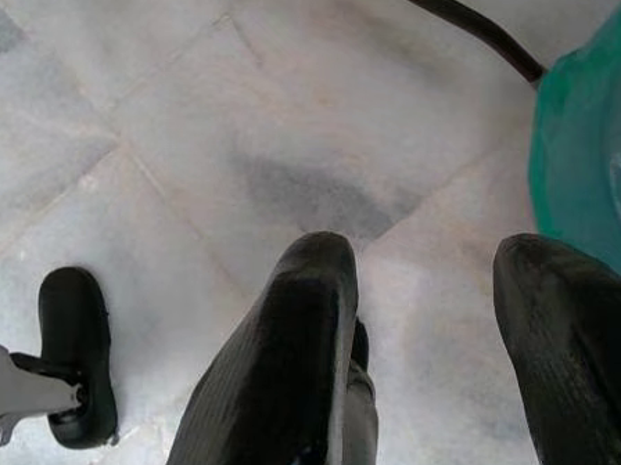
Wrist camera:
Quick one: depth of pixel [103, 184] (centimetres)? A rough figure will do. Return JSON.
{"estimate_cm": 66}

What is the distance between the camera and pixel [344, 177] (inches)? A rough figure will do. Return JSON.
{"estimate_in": 25}

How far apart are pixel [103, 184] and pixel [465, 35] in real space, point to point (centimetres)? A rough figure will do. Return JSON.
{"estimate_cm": 46}

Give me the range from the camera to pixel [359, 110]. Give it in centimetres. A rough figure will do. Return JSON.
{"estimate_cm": 65}

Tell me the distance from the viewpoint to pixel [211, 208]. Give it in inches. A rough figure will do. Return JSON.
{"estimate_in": 26}

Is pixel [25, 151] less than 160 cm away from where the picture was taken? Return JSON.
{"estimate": true}

